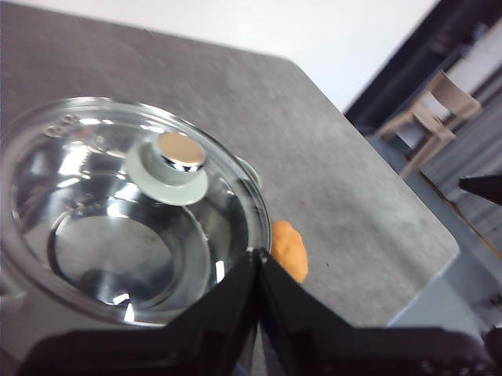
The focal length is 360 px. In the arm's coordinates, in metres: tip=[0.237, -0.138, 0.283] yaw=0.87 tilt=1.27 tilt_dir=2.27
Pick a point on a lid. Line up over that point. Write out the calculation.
Lid: at (126, 195)
Where the gripper would land: below the image
Offset right in the image ≈ -0.055 m
Offset up in the image ≈ 0.226 m
Image right, in the arm's axes = (cos(yaw), sin(yaw)) = (cos(0.87), sin(0.87)) = (0.645, 0.764)
Image up, in the arm's axes = (-sin(yaw), cos(yaw)) = (-0.764, 0.645)
Move = offset right · image right + offset up · image up = -0.055 · (0.645, 0.764) + 0.226 · (-0.764, 0.645) = (-0.208, 0.104) m
Goal = tip + move = (0.237, -0.138) + (-0.208, 0.104) = (0.029, -0.034) m
Length of the move = √((-0.208)² + 0.104²) = 0.233 m
Already lined up (within 0.02 m)? 0.233 ≥ 0.02, so no
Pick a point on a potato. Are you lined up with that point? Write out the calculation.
Potato: at (289, 249)
Where the gripper would land: below the image
Offset right in the image ≈ 0.168 m
Offset up in the image ≈ 0.236 m
Image right, in the arm's axes = (cos(yaw), sin(yaw)) = (cos(0.87), sin(0.87)) = (0.645, 0.764)
Image up, in the arm's axes = (-sin(yaw), cos(yaw)) = (-0.764, 0.645)
Move = offset right · image right + offset up · image up = 0.168 · (0.645, 0.764) + 0.236 · (-0.764, 0.645) = (-0.072, 0.281) m
Goal = tip + move = (0.237, -0.138) + (-0.072, 0.281) = (0.165, 0.143) m
Length of the move = √((-0.072)² + 0.281²) = 0.290 m
Lined up (within 0.02 m)? 0.290 ≥ 0.02, so no
